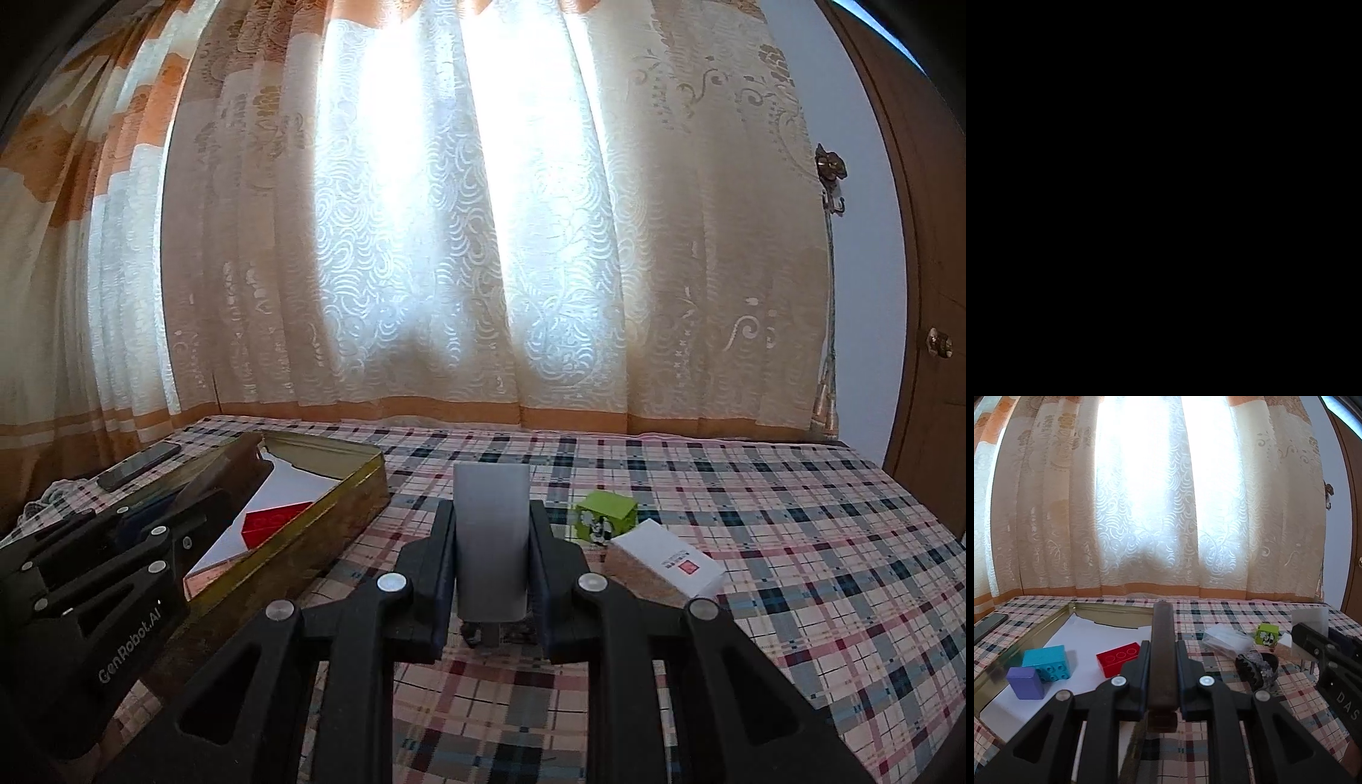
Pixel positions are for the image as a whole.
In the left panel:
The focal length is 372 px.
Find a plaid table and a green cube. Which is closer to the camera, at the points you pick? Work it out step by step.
Plaid table: pixel (785, 543), depth ≈ 22.7 cm
Green cube: pixel (605, 518), depth ≈ 25.6 cm
Compare the depths: 22.7 < 25.6
Closer: plaid table
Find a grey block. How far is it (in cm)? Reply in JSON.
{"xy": [489, 537], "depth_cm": 9.9}
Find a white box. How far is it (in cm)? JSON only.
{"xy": [664, 564], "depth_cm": 20.3}
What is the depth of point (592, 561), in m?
0.250
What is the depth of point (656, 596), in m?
0.197
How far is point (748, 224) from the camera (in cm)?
33.0
